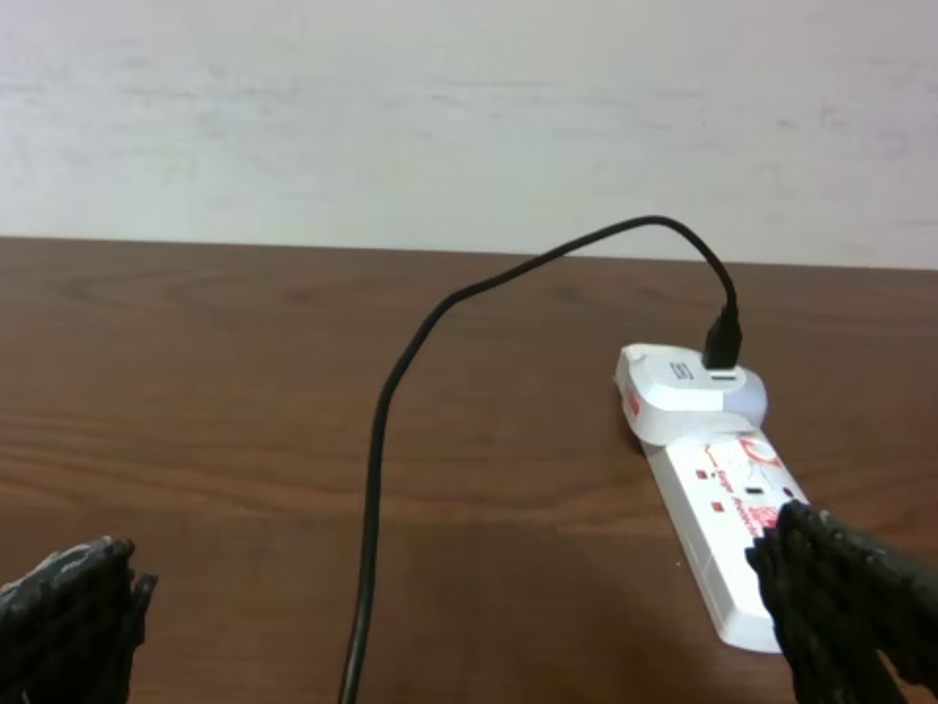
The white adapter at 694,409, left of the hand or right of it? Easy: right.
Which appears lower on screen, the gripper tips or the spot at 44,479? In the image, the gripper tips appear lower than the spot at 44,479.
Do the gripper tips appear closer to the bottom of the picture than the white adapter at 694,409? Yes.
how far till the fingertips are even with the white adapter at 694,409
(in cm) 21.2 cm in the pointing direction.
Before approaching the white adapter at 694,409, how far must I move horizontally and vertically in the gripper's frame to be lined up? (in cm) It's 13.7 cm to the right and 9.2 cm down.
